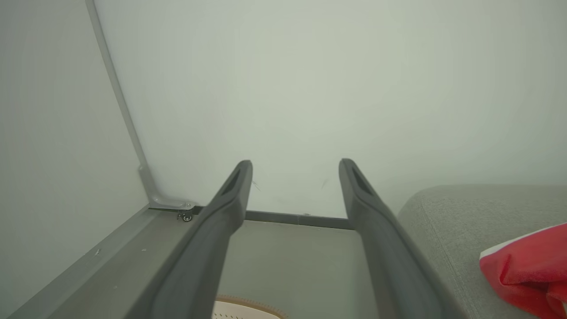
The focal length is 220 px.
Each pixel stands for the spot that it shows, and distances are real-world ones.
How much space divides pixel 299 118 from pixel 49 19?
81.3 cm

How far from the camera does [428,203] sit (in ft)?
1.380

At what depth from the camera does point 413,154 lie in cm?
66.8

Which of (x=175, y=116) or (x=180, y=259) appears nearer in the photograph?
(x=180, y=259)

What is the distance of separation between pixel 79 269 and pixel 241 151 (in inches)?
26.96

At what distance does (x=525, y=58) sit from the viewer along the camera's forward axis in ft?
1.580

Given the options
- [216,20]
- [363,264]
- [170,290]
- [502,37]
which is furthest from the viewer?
[363,264]

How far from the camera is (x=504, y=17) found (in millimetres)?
457

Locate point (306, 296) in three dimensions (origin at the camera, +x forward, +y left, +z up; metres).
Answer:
(0.647, -0.067, -0.357)

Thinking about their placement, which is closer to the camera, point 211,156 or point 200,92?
point 200,92

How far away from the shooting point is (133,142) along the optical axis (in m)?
0.918

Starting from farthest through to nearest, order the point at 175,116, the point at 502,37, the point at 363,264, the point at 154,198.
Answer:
1. the point at 154,198
2. the point at 175,116
3. the point at 363,264
4. the point at 502,37

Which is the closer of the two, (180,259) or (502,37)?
(180,259)

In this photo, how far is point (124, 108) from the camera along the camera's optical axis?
86.3cm

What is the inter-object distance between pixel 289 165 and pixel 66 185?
0.729 meters

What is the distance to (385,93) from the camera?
0.607 meters

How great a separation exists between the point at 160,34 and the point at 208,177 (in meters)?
0.527

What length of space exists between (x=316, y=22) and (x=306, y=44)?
56mm

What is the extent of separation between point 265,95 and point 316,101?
0.163m

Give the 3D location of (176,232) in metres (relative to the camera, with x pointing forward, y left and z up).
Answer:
(0.930, 0.459, -0.241)

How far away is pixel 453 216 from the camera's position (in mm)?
360

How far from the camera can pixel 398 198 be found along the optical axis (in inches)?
29.51

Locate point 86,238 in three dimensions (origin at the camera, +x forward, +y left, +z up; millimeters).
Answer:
(734, 685, -215)
